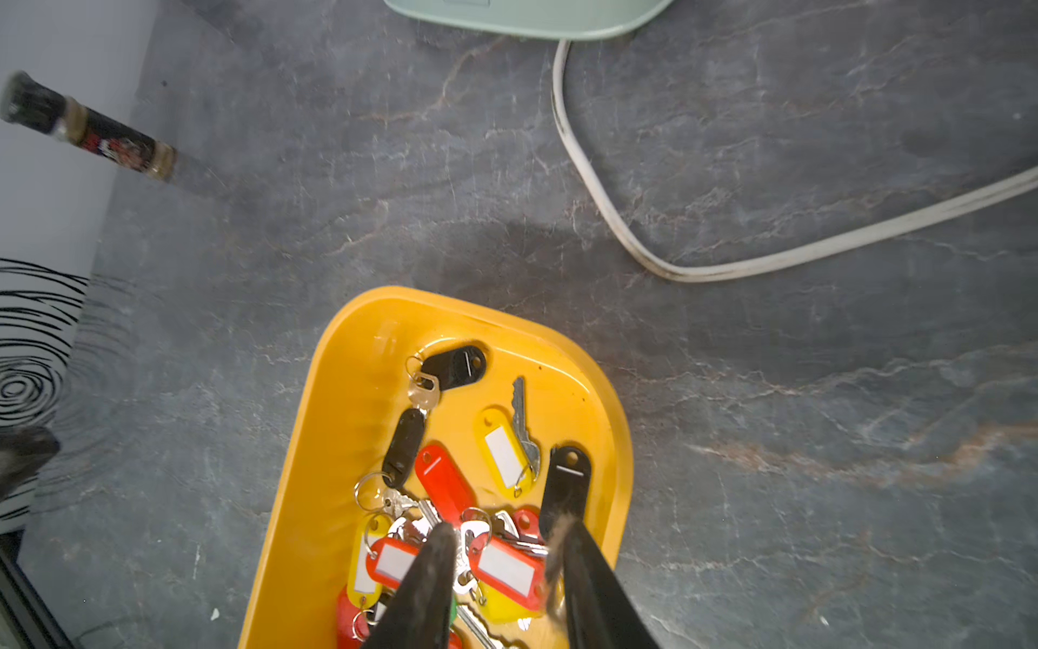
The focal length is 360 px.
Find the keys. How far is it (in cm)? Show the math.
Location: (443, 484)
Opposite edges: (422, 449), (462, 511)
Size in the image = √((462 - 422)² + (511 - 449)²) = 74 px
Actual size ≈ 4.2 cm
Distance from the camera = focal length × actual size / size in the image = 360 × 4.2 / 74 = 20.4 cm
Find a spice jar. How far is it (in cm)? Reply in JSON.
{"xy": [106, 140], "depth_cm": 35.0}
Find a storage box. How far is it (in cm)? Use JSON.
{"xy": [337, 405], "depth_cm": 20.5}
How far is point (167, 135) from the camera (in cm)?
40.8
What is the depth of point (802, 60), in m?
0.18
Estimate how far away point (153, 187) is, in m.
0.41
